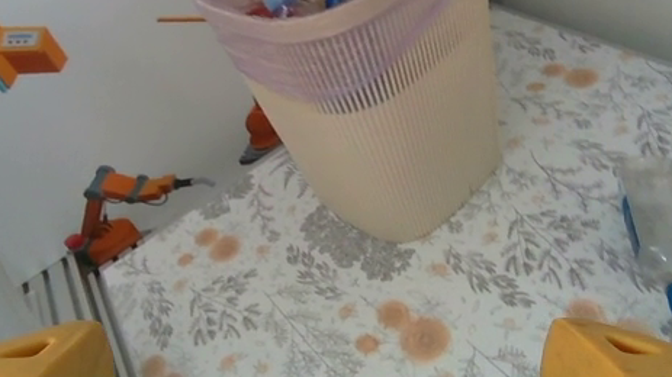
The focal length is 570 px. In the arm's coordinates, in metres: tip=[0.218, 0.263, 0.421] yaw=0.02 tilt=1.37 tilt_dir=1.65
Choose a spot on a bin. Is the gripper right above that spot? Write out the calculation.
Bin: pixel (375, 87)
Spot straight below the gripper: below the image
Error right in the image: about -0.012 m
Error up in the image: about 0.344 m
Image right, in the arm's axes = (cos(yaw), sin(yaw)) = (cos(0.02), sin(0.02)) = (1.000, 0.020)
Image up, in the arm's axes = (-sin(yaw), cos(yaw)) = (-0.020, 1.000)
Move = error right * image right + error up * image up = -0.012 * (1.000, 0.020) + 0.344 * (-0.020, 1.000) = (-0.019, 0.344) m
Target = tip + move = (0.218, 0.263) + (-0.019, 0.344) = (0.199, 0.607) m
Length of the move = sqrt((-0.019)^2 + 0.344^2) = 0.345 m
Lined up (within 0.02 m)? 0.345 >= 0.02, so no
